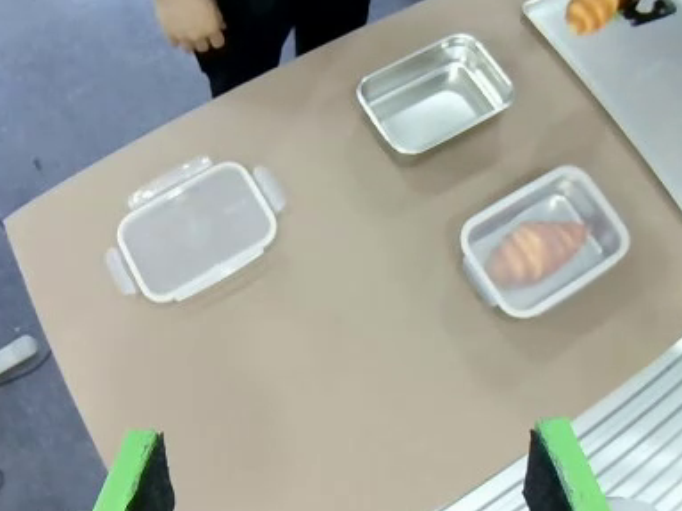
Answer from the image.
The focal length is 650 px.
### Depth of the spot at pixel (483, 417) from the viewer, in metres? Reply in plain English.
The spot at pixel (483, 417) appears at a camera distance of 0.725 metres.

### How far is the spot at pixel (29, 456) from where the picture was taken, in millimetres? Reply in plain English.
Relative to the camera, the spot at pixel (29, 456) sits at a depth of 1548 millimetres.

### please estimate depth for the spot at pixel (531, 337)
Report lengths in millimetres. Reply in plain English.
The depth of the spot at pixel (531, 337) is 753 millimetres.

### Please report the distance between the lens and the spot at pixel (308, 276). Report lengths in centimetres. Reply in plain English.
Along the camera's viewing axis, the spot at pixel (308, 276) is 77.9 centimetres out.

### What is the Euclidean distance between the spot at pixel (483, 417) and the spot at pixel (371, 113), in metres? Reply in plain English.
In the real scene, the spot at pixel (483, 417) and the spot at pixel (371, 113) are separated by 0.391 metres, point to point.

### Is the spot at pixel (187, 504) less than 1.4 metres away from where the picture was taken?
Yes.

